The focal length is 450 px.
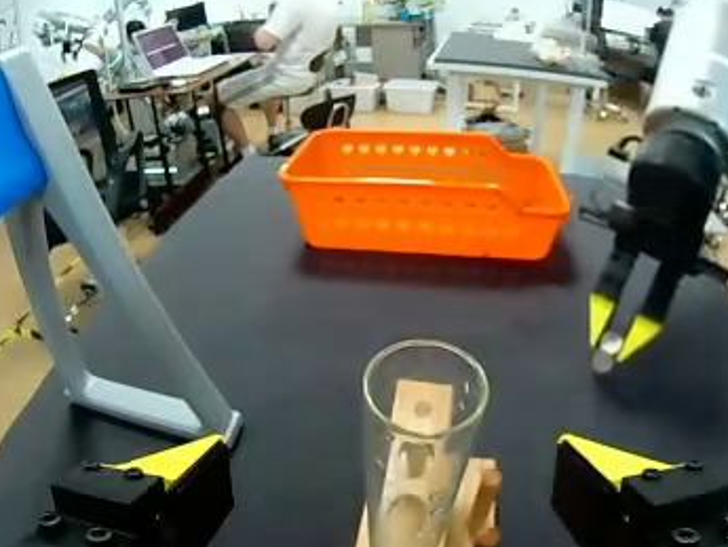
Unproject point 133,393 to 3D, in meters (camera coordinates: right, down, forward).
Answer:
(-0.180, 0.093, 0.308)

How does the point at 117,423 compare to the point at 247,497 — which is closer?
the point at 247,497

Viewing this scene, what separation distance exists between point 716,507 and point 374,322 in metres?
0.340

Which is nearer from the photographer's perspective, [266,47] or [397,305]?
[397,305]

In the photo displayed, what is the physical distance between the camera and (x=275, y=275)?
449 mm

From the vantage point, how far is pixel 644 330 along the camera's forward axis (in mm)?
281

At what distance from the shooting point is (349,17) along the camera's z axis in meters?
3.781

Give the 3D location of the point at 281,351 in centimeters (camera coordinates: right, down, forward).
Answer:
(-6.8, 6.4, 36.3)

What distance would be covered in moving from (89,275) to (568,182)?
202.1cm

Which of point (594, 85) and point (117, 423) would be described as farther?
point (594, 85)

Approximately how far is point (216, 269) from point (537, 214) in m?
0.333

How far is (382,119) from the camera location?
10.899 ft

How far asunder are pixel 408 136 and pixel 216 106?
6.889 ft

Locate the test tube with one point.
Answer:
[418, 478]

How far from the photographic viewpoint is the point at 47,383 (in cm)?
33.2

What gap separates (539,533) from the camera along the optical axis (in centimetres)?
22.3

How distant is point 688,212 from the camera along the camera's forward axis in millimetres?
251

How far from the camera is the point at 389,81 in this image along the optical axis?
3.488m
